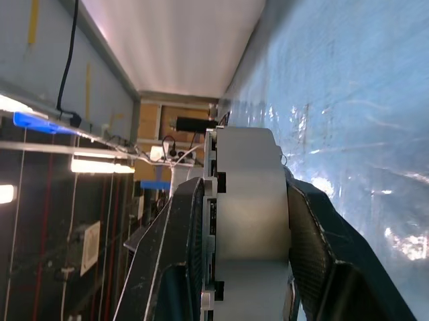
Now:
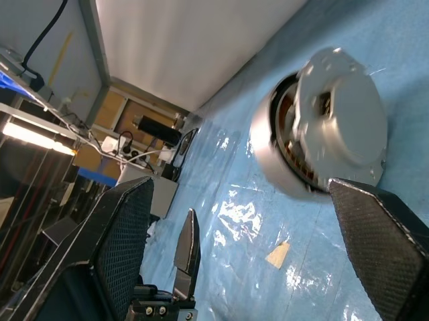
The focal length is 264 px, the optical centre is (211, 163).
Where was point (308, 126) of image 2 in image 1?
moved
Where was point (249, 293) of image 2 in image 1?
hidden
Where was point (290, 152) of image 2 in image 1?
moved
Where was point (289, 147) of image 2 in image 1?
moved
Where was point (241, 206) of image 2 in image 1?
hidden
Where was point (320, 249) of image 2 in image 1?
[356, 199]
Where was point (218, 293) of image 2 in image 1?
hidden
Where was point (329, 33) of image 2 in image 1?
out of view
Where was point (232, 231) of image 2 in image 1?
hidden
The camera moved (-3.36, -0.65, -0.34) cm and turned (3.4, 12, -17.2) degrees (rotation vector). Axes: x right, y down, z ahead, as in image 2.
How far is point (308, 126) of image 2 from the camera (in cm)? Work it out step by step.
Match in image 1: it moved, so can't triangulate
Depth ≈ 13.6 cm
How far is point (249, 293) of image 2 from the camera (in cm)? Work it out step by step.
Match in image 1: hidden, so can't triangulate
Depth ≈ 25.4 cm
